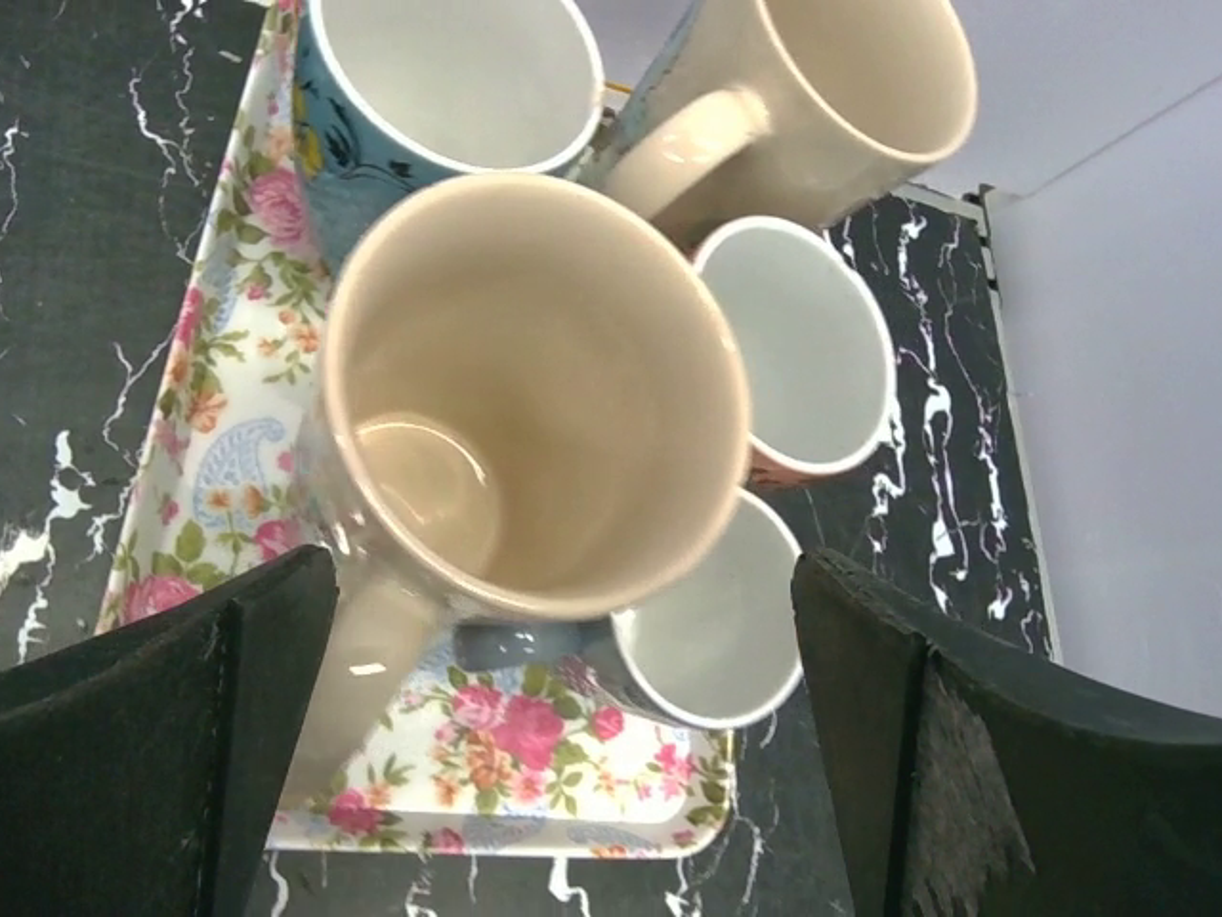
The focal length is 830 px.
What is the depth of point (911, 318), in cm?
44.4
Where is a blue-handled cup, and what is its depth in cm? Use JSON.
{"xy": [449, 86], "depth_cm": 24.6}
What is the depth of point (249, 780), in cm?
11.4
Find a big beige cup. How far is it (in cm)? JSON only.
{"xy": [804, 96], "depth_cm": 22.5}
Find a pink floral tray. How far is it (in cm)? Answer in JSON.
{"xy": [501, 768], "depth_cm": 27.9}
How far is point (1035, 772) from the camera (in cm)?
6.9
